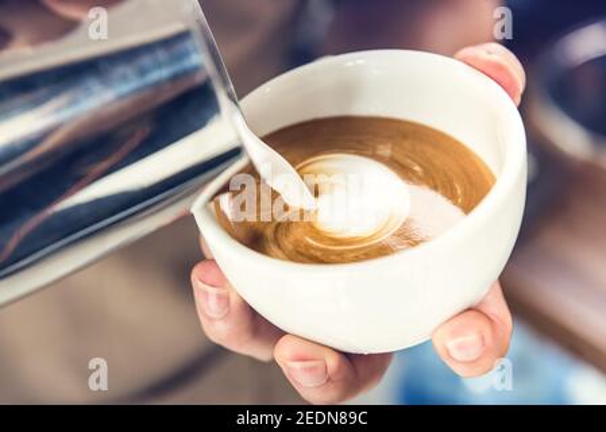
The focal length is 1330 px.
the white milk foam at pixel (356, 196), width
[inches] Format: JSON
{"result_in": 1.4}

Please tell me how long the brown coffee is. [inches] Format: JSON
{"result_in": 3.3}

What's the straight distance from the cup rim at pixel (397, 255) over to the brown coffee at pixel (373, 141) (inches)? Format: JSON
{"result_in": 3.1}

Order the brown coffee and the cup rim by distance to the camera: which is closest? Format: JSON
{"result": "cup rim"}

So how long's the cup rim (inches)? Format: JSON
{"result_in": 3.8}

